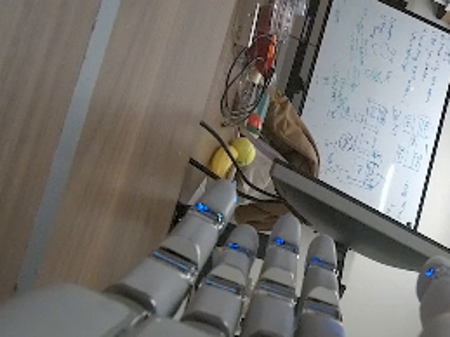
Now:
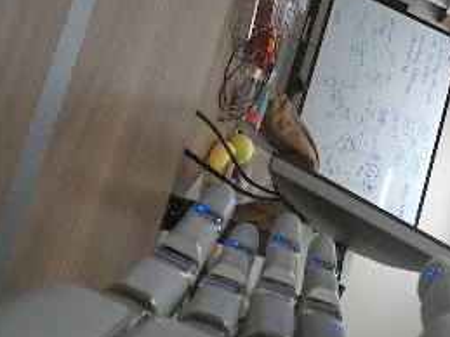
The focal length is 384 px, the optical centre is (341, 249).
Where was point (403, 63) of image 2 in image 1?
[403, 61]
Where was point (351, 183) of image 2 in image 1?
[352, 181]
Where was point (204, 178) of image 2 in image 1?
[206, 183]
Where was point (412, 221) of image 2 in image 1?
[412, 220]
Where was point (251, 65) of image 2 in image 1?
[251, 70]
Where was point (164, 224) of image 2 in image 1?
[169, 230]
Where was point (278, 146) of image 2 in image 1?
[280, 148]
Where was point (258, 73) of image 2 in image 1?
[258, 78]
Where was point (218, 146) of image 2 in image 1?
[220, 152]
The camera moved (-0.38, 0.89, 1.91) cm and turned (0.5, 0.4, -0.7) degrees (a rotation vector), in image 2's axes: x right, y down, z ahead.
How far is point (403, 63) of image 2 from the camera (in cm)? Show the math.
In image 1: (403, 61)
Lens distortion: small, but non-square pixels can throw off triangulation
Depth ≈ 207.1 cm
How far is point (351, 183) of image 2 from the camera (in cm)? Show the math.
In image 1: (352, 181)
Lens distortion: small, but non-square pixels can throw off triangulation
Depth ≈ 200.5 cm
